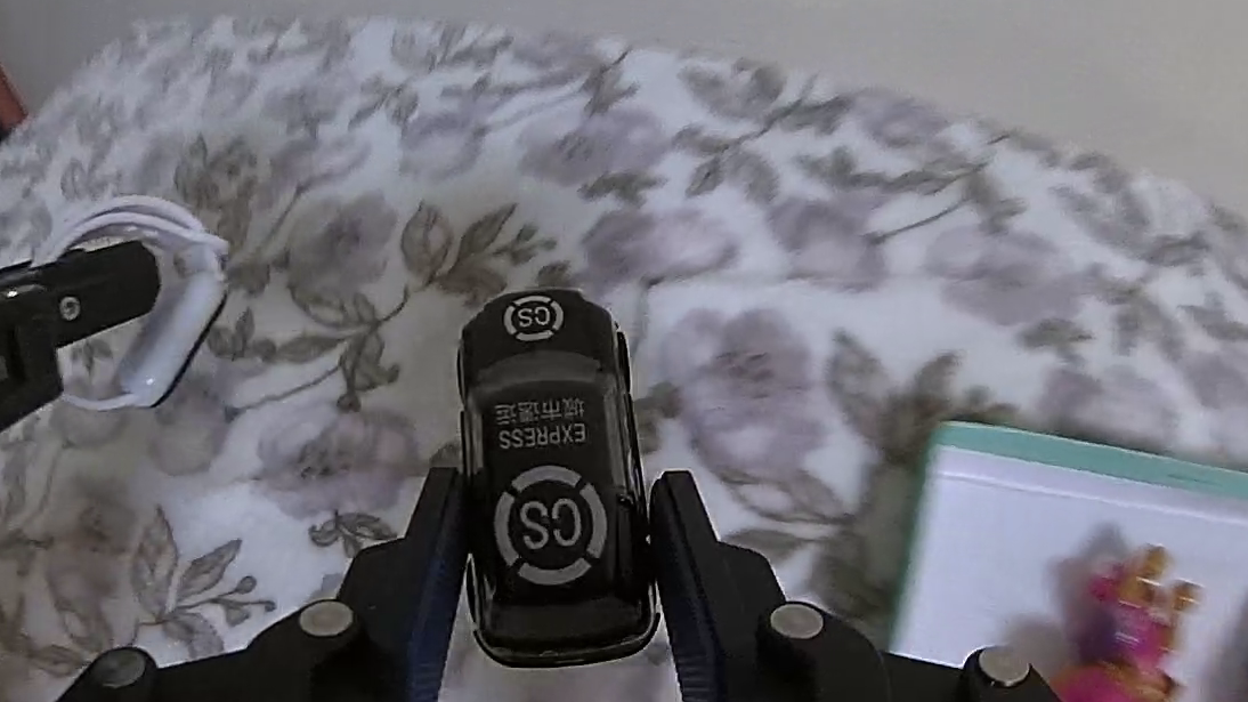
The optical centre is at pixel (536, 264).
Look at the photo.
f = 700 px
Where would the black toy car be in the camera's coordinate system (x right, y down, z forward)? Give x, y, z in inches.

0.0, 1.2, 4.3

